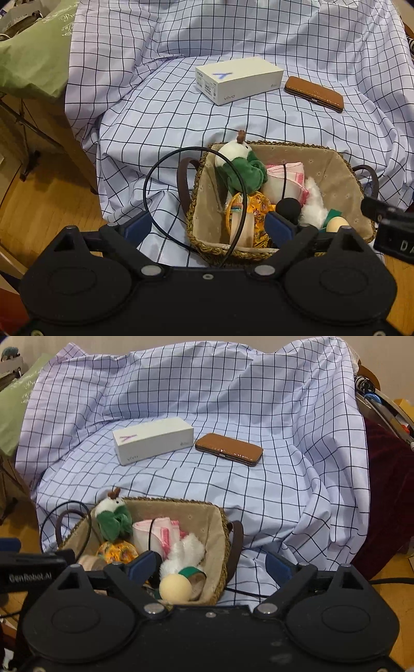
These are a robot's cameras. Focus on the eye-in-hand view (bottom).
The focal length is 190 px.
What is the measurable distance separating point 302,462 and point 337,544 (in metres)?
0.193

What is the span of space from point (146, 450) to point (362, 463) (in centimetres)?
43.3

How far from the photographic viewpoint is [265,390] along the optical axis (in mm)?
487

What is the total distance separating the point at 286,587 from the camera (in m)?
0.068

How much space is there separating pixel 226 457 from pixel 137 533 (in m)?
0.249

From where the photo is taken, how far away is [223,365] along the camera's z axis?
0.485 metres

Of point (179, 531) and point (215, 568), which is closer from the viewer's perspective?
point (215, 568)

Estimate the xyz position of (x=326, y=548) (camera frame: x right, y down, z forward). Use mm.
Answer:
(201, 76, 292)

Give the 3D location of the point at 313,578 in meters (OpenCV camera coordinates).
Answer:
(0.046, 0.033, 0.075)

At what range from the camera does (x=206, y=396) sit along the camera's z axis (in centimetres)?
55.2

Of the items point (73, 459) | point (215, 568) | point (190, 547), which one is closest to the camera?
point (215, 568)

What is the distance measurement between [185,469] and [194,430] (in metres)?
0.222

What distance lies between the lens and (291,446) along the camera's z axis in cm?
44.2

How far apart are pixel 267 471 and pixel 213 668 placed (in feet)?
1.259

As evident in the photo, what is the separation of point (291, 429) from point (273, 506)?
1.005ft

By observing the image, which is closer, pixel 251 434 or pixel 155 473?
pixel 155 473

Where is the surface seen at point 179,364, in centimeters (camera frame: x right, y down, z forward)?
(-10.5, -45.0, 48.9)

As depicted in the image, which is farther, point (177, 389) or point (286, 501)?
point (177, 389)

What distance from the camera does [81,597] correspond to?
5.1 cm

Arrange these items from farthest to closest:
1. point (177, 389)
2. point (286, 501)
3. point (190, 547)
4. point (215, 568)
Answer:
point (177, 389), point (286, 501), point (190, 547), point (215, 568)

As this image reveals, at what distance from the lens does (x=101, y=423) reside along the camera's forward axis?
0.521m

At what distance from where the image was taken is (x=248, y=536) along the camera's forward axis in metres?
0.317

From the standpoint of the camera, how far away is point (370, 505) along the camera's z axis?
9.55 inches
